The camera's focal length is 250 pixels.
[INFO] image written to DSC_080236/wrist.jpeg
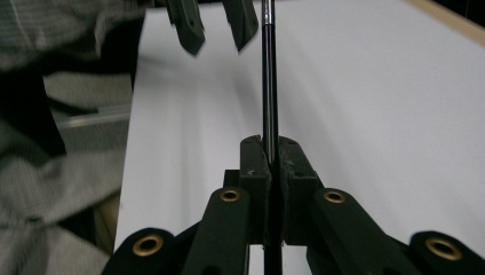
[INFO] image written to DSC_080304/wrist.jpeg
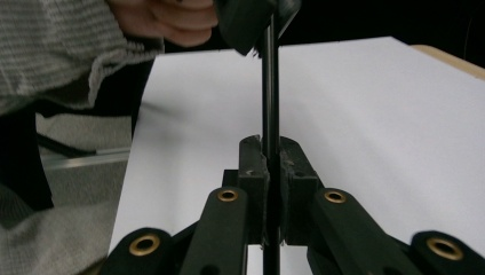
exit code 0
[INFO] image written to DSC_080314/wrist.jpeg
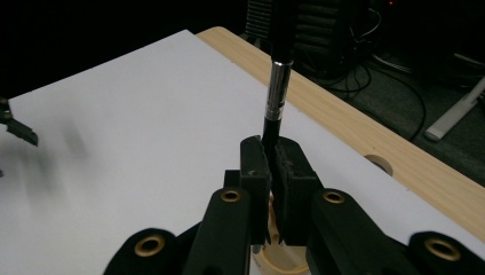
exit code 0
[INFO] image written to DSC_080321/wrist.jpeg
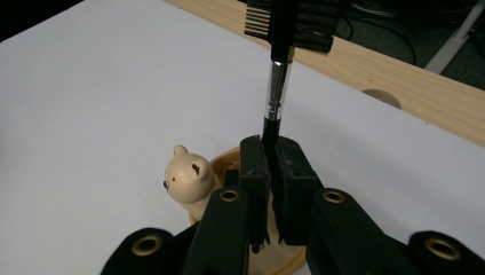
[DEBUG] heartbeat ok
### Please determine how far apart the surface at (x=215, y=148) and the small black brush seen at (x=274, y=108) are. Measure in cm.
My estimate is 16.9 centimetres.

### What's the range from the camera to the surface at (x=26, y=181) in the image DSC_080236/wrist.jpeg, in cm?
Approximately 28.7 centimetres.

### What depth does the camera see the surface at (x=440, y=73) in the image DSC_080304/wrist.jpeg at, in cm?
Somewhere near 39.3 centimetres.

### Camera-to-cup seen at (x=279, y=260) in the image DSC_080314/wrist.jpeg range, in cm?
27.9 centimetres.

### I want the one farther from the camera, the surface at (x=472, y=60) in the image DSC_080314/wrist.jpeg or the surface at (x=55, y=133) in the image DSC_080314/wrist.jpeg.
The farther one is the surface at (x=472, y=60) in the image DSC_080314/wrist.jpeg.

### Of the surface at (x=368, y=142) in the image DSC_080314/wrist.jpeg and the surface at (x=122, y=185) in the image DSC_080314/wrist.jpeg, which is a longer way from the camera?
My answer is the surface at (x=368, y=142) in the image DSC_080314/wrist.jpeg.

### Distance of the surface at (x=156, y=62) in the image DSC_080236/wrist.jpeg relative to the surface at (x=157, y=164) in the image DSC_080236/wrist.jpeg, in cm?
About 18.9 centimetres.

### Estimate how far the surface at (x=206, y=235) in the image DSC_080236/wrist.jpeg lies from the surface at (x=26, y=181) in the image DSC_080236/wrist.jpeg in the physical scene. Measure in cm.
Roughly 33.7 centimetres in a straight line.

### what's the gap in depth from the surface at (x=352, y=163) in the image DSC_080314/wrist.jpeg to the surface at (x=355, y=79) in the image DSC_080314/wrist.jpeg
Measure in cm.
The surface at (x=355, y=79) in the image DSC_080314/wrist.jpeg is 125.5 centimetres farther back.

